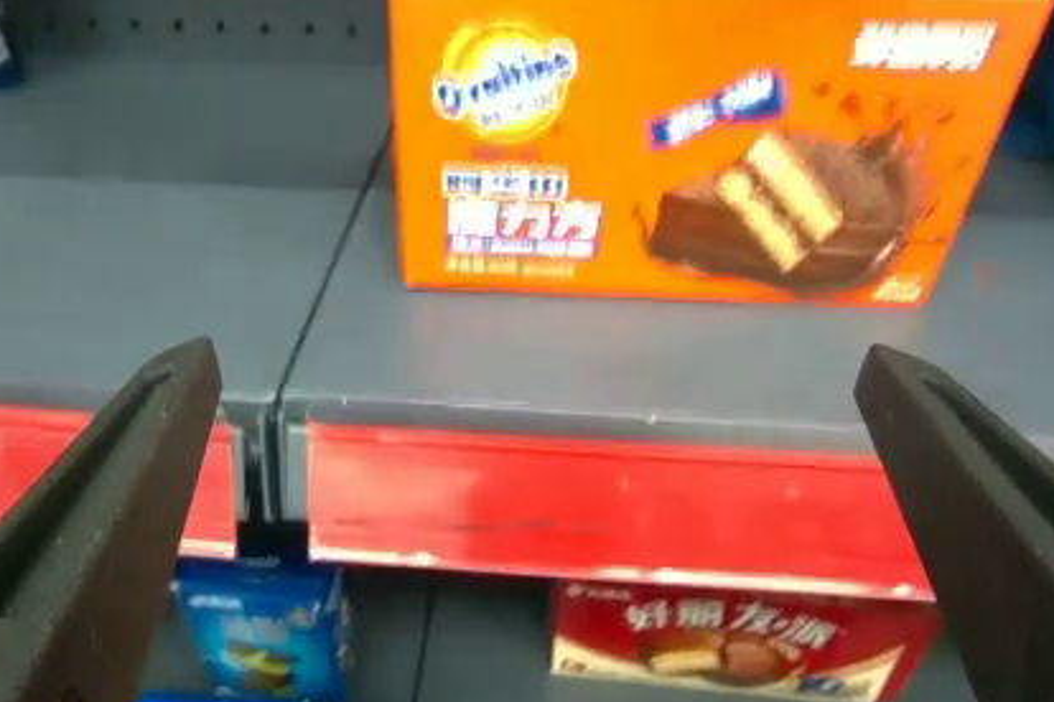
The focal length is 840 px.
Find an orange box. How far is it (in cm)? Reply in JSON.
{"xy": [719, 113], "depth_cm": 25.0}
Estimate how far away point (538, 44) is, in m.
0.234
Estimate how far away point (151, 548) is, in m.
0.099
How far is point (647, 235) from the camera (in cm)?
27.6
